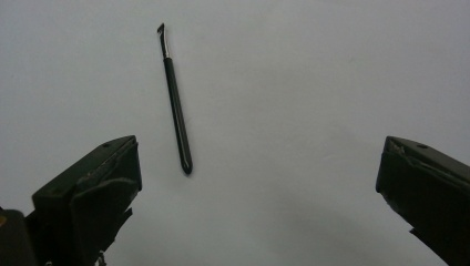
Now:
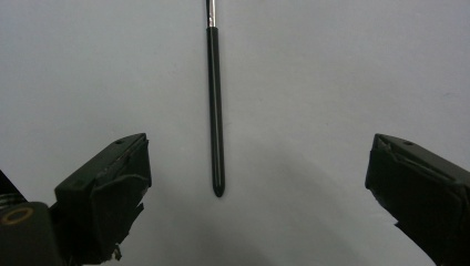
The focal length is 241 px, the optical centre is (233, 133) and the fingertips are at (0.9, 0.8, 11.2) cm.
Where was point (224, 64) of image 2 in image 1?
[180, 80]
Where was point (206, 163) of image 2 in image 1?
[175, 151]
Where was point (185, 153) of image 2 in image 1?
[156, 147]
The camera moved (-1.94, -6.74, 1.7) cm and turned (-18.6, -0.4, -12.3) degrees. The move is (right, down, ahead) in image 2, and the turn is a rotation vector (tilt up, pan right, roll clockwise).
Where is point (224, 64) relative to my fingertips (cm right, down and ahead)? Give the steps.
Same point in image 1: (180, 80)
Lens distortion: small
With the camera's turn undone = (180, 80) rotated by (18.6, 0.4, 12.3) degrees = (198, -23)
Disparity in y = -23 - 64 = -87 px
Pixels from centre = -23 - 133 = -156 px
Depth = (focal length * move down - pixels from centre * move ahead) / disparity = (241 * (-6.74) - (-156) * 1.7) / (-87) = (-1624.34 - (-265.2)) / (-87) = -1359.14 / (-87) = 15.6 cm
Right of the camera = (x - centre x) * depth / focal length = (224 - 233) * 15.6 / 241 = -0.6 cm
Down from the camera = (y - centre y) * depth / focal length = (64 - 133) * 15.6 / 241 = -4.5 cm
From the fingertips = (right, down, depth) - fingertips = (-0.6, -4.5, 15.6) - (0.9, 0.8, 11.2) = (-1.5, -5.3, 4.4) cm
Is that point where the fingertips would close? no
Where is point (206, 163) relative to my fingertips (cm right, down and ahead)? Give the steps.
Same point in image 1: (175, 151)
Lens distortion: small
With the camera's turn undone = (175, 151) rotated by (18.6, 0.4, 12.3) degrees = (181, 59)
Disparity in y = 59 - 163 = -104 px
Pixels from centre = 59 - 133 = -74 px
Depth = (focal length * move down - pixels from centre * move ahead) / disparity = (241 * (-6.74) - (-74) * 1.7) / (-104) = (-1624.34 - (-125.8)) / (-104) = -1498.54 / (-104) = 14.4 cm
Right of the camera = (x - centre x) * depth / focal length = (206 - 233) * 14.4 / 241 = -1.6 cm
Down from the camera = (y - centre y) * depth / focal length = (163 - 133) * 14.4 / 241 = 1.8 cm
From the fingertips = (right, down, depth) - fingertips = (-1.6, 1.8, 14.4) - (0.9, 0.8, 11.2) = (-2.5, 1.0, 3.2) cm
Is that point where the fingertips would close? no
